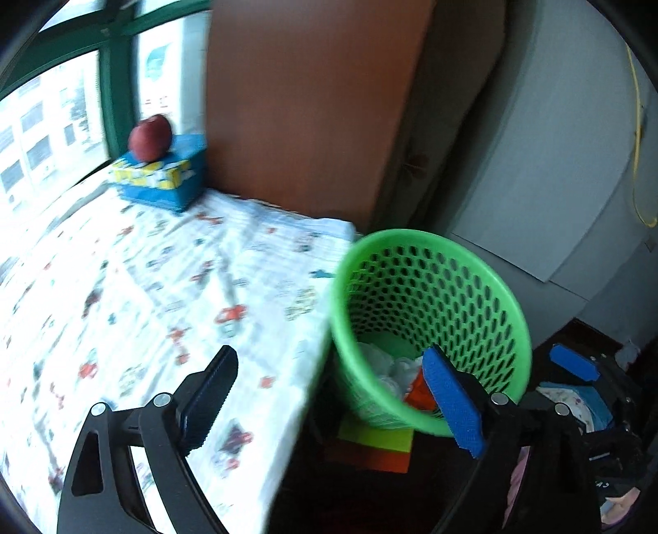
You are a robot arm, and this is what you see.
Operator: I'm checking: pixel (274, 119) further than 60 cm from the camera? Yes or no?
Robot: No.
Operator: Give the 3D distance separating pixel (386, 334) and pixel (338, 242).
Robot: 22.6 cm.
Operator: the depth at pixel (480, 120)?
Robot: 42.3 cm.
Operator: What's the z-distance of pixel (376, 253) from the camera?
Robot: 32.2 cm.
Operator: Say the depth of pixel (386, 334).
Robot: 47.7 cm.
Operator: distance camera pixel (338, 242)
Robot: 35.4 cm.
